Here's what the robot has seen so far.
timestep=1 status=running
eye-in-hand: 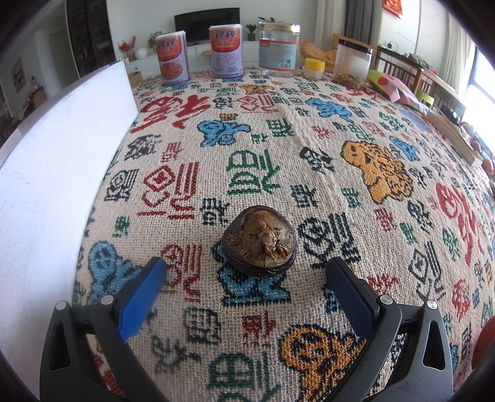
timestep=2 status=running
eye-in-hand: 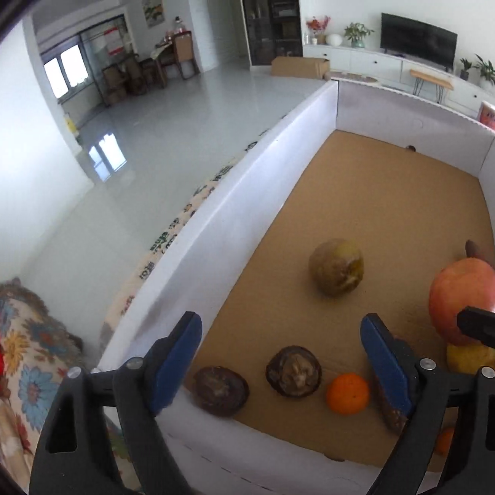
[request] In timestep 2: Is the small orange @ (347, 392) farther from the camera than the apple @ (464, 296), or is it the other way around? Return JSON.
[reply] {"result": "small orange"}
